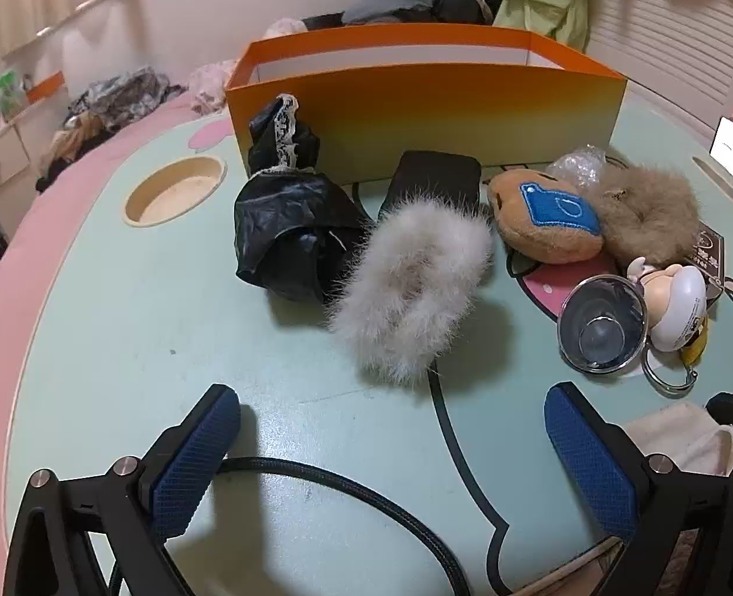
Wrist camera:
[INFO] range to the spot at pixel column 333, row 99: 16 centimeters
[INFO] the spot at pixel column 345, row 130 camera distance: 18 centimeters
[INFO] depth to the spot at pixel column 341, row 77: 15 centimeters
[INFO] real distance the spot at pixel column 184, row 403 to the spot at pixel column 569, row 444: 13 centimeters
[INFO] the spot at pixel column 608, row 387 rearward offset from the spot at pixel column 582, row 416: 4 centimeters
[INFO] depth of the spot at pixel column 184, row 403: 12 centimeters
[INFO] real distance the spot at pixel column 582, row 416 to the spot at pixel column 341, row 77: 17 centimeters
